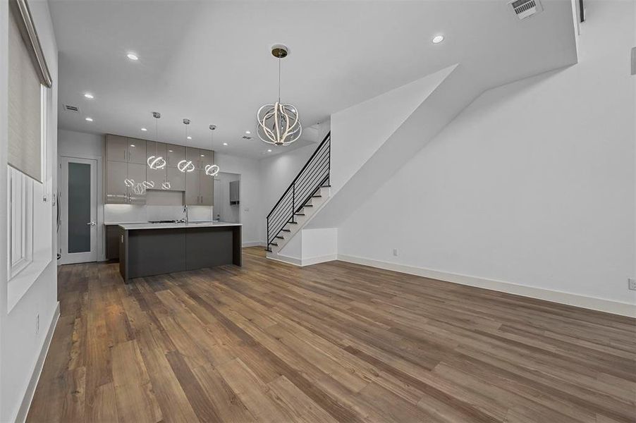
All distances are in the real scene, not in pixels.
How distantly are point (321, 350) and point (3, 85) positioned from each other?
2.57m

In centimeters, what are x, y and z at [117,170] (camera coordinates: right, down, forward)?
(-488, -99, 644)

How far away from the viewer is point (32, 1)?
1.87 m

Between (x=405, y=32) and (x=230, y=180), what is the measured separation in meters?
7.68

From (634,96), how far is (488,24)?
2008 mm

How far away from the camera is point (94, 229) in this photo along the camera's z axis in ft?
21.0

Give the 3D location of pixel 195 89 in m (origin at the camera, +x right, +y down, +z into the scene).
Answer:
(-1.91, -1.91, 4.14)

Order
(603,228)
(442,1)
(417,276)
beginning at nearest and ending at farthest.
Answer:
(442,1)
(603,228)
(417,276)

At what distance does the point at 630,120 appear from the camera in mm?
3047

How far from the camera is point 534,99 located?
3709mm

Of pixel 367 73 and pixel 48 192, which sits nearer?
pixel 48 192

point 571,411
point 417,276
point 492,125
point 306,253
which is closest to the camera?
point 571,411

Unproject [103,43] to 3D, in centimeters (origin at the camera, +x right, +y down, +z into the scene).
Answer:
(-244, -191, 300)

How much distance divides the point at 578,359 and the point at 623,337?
88 centimetres

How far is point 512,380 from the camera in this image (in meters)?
1.92

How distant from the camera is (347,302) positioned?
3.52 metres

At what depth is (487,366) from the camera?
2082 millimetres

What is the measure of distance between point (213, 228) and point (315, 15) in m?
4.38

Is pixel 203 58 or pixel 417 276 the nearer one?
pixel 203 58

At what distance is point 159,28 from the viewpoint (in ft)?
9.12

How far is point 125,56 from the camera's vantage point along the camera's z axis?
328 cm

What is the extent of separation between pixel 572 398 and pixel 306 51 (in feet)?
12.7
